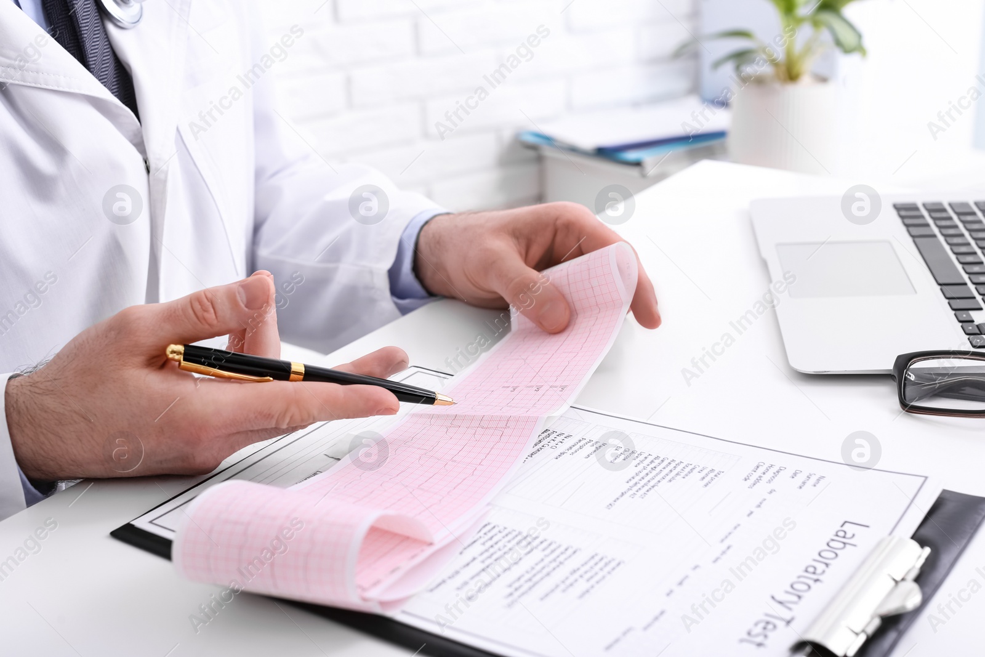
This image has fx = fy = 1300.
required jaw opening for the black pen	0.010 m.
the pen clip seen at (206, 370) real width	0.004 m.
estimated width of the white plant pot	0.120 m.
